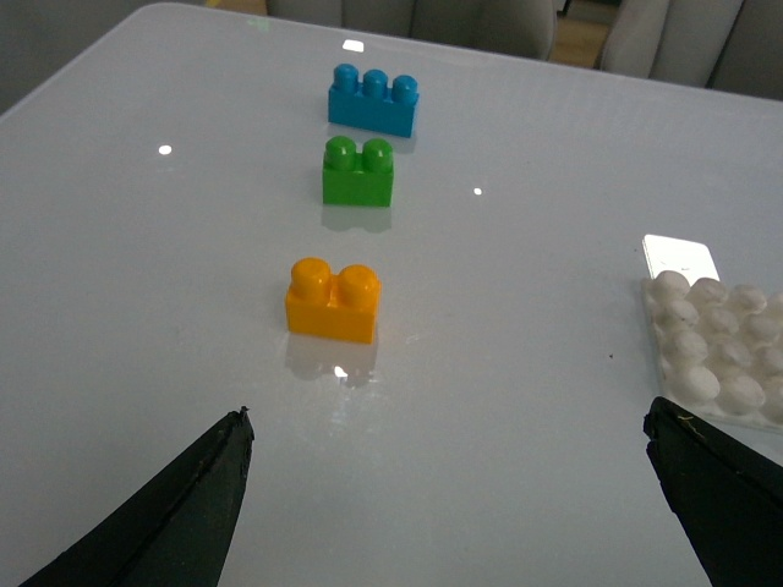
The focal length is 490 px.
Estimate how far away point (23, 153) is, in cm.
47.4
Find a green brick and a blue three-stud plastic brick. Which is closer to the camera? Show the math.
Green brick: pixel (357, 177), depth ≈ 43.5 cm
Blue three-stud plastic brick: pixel (365, 104), depth ≈ 52.6 cm
Comparison: 43.5 < 52.6
Closer to the camera: green brick
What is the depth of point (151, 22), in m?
0.685
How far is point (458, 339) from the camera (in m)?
0.378
